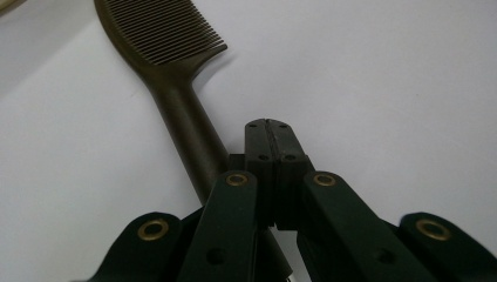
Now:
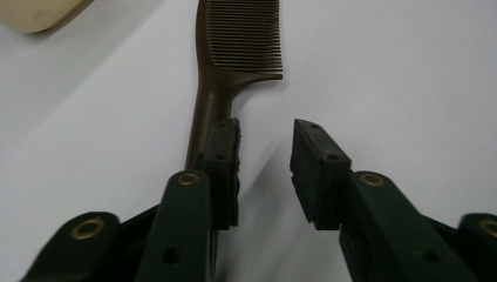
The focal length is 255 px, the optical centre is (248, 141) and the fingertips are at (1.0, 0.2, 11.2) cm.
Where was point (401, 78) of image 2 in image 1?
[378, 77]
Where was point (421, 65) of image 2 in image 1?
[398, 64]
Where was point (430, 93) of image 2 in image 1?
[407, 94]
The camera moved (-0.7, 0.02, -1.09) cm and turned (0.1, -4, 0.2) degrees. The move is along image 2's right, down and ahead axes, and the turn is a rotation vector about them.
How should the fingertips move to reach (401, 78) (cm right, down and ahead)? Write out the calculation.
Match in image 1: (378, 77)
Lens distortion: small
Corrected for the turn = (378, 77) rotated by (-0.1, 4, -0.2) degrees = (401, 74)
Shift in y = 74 - 78 = -4 px, too small to triangulate
Depth: about 13.8 cm
Right of the camera = (x - centre x) * depth / focal length = (401 - 248) * 13.8 / 255 = 8.3 cm
Down from the camera = (y - centre y) * depth / focal length = (78 - 141) * 13.8 / 255 = -3.4 cm
Offset = (right, down, depth) - fingertips = (8.3, -3.4, 13.8) - (1.0, 0.2, 11.2) = (7.3, -3.6, 2.6) cm
Is that point where the fingertips would close? no
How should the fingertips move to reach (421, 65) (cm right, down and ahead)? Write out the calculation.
Match in image 1: (398, 64)
Lens distortion: small
Corrected for the turn = (398, 64) rotated by (-0.1, 4, -0.2) degrees = (423, 60)
Shift in y = 60 - 65 = -5 px, too small to triangulate
Depth: about 13.9 cm
Right of the camera = (x - centre x) * depth / focal length = (421 - 248) * 13.9 / 255 = 9.4 cm
Down from the camera = (y - centre y) * depth / focal length = (65 - 141) * 13.9 / 255 = -4.1 cm
Offset = (right, down, depth) - fingertips = (9.4, -4.1, 13.9) - (1.0, 0.2, 11.2) = (8.4, -4.3, 2.7) cm
Is that point where the fingertips would close? no
